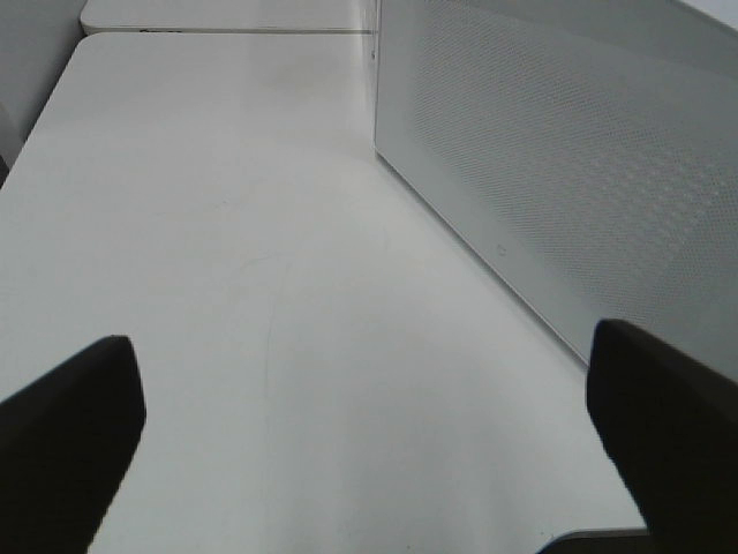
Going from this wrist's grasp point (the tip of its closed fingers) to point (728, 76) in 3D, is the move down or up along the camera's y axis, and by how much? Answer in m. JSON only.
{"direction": "up", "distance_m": 0.105}

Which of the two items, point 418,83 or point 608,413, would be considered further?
point 418,83

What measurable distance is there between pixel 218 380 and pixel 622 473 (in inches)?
12.33

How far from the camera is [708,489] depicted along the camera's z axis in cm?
8.8

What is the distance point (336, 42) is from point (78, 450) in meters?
0.642

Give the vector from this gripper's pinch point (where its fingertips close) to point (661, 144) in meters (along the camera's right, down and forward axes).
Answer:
(0.143, -0.084, 0.158)

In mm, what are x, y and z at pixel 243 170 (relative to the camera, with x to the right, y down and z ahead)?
(-113, -75, 522)

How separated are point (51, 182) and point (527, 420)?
0.438 meters

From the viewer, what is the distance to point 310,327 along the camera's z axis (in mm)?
414

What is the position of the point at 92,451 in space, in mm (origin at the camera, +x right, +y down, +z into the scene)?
(-48, 35, 100)

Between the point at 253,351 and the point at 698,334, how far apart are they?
0.274 m

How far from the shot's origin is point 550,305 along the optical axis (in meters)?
0.400

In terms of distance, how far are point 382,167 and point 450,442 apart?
0.864ft

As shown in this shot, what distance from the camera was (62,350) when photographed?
15.57 inches

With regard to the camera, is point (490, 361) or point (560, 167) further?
point (490, 361)

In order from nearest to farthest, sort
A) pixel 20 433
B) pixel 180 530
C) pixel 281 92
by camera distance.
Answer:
pixel 20 433
pixel 180 530
pixel 281 92

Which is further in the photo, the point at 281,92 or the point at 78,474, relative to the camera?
the point at 281,92

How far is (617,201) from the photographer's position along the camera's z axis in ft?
1.032

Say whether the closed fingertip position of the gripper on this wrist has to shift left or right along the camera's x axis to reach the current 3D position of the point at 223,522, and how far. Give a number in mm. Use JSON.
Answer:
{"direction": "left", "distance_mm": 82}

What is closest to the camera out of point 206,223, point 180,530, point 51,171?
point 180,530

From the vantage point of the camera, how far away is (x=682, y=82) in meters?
0.257

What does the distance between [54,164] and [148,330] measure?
0.216 m

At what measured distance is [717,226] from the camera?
27.0 centimetres

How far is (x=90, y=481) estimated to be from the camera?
9.9 cm

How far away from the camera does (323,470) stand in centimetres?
34.8

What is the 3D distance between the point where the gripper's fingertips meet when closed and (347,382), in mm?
272

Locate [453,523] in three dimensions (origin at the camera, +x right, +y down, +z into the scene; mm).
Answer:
(50, 157, 331)
